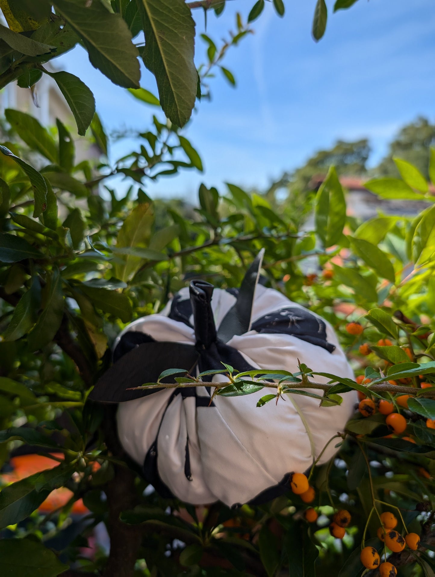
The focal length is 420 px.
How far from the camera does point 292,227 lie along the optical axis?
1.61 feet

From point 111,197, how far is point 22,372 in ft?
0.65

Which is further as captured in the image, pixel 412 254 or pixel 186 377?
pixel 412 254

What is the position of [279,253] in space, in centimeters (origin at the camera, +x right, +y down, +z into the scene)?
(8, -4, 51)

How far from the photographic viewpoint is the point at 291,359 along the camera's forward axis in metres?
0.29

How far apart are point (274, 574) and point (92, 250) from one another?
0.28 m

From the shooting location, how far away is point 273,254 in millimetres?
489

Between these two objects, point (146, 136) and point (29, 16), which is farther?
point (146, 136)

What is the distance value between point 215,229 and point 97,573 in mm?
336

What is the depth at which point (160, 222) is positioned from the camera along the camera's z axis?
6195 mm

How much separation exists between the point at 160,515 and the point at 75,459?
77 millimetres

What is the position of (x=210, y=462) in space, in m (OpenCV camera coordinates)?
(0.00, 0.11, 0.27)

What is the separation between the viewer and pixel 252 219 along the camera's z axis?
1.62 ft

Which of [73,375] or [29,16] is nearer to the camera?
[29,16]

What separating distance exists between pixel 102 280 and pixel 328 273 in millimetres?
310

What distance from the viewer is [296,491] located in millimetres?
266

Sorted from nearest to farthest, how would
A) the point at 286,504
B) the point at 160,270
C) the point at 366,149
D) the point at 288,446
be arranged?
the point at 288,446
the point at 286,504
the point at 160,270
the point at 366,149

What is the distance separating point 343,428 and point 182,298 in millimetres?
167

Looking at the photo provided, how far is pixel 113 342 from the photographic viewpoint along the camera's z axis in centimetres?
35

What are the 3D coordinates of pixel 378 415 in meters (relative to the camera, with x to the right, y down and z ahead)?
(0.11, 0.09, 0.29)

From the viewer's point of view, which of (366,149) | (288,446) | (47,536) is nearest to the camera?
(288,446)

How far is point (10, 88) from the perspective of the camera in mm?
2680

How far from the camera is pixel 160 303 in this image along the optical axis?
16.3 inches
